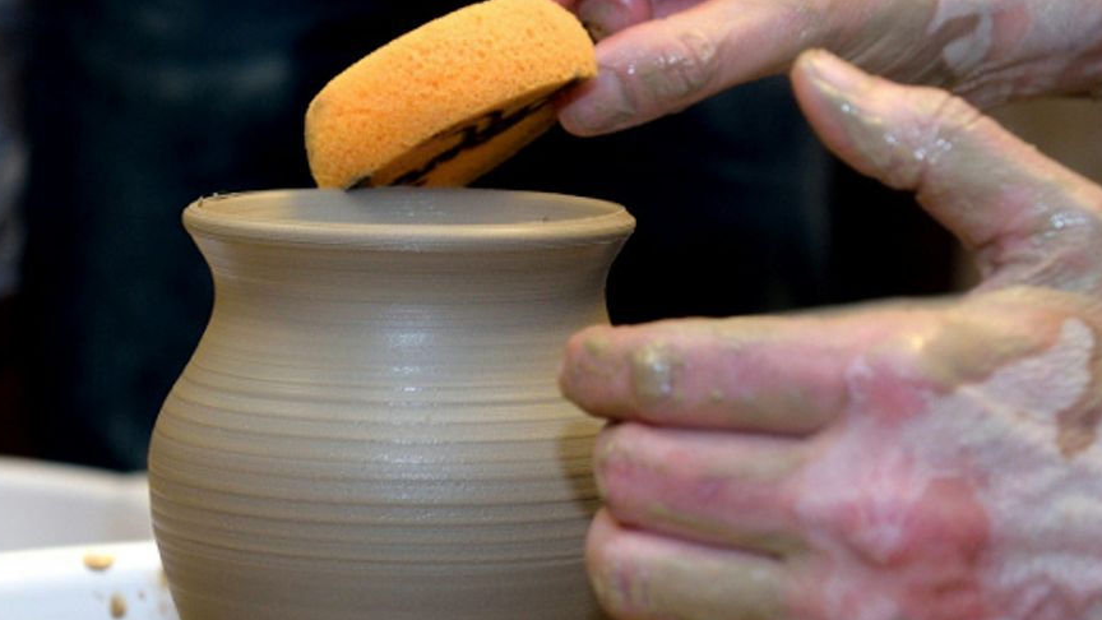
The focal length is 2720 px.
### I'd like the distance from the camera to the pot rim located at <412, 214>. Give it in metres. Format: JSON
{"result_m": 0.703}

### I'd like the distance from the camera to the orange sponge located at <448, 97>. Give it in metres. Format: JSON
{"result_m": 0.652}

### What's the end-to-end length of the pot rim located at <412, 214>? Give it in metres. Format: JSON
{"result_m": 0.111}

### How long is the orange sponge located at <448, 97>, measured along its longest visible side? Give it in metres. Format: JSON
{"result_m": 0.074}

